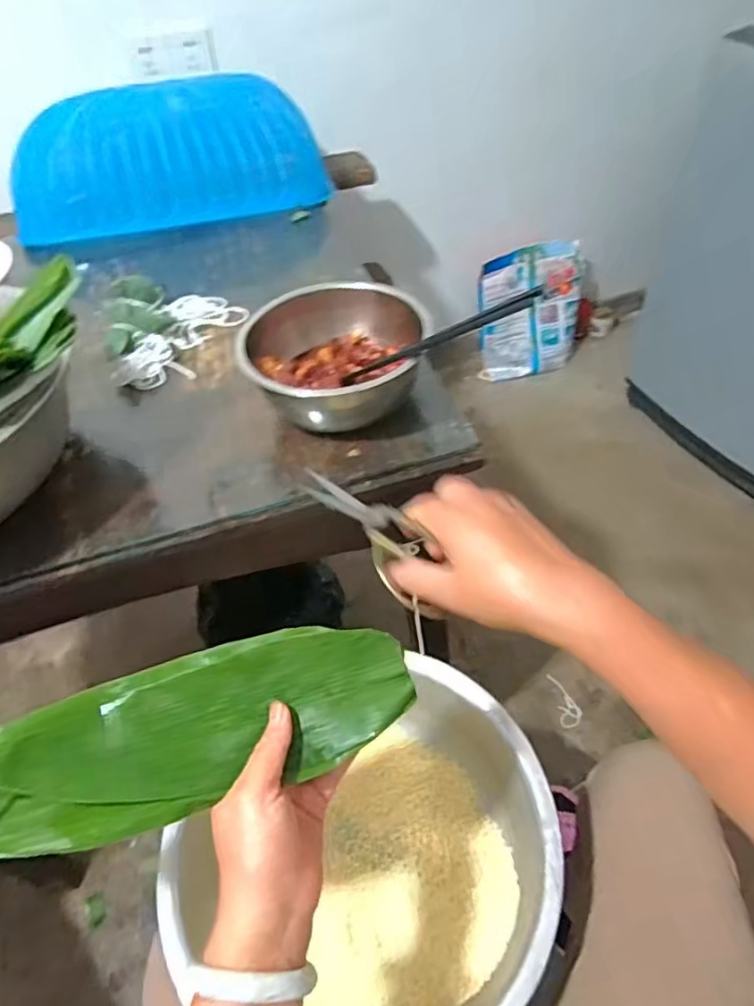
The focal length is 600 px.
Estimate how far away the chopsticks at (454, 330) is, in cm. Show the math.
Opposite edges: (340, 381), (544, 291)
Real size ~ 20.6 cm
Size in the image = sqrt((544 - 340)**2 + (381 - 291)**2) = 223 px
Distance from the camera = focal length * real size / size in the image = 600 * 20.6 / 223 = 55.4 cm
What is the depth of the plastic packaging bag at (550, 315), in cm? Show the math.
Opposite edges: (531, 244), (531, 376)
Real size ~ 39.8 cm
Size in the image = 376 - 244 = 132 px
Distance from the camera = focal length * real size / size in the image = 600 * 39.8 / 132 = 180.9 cm
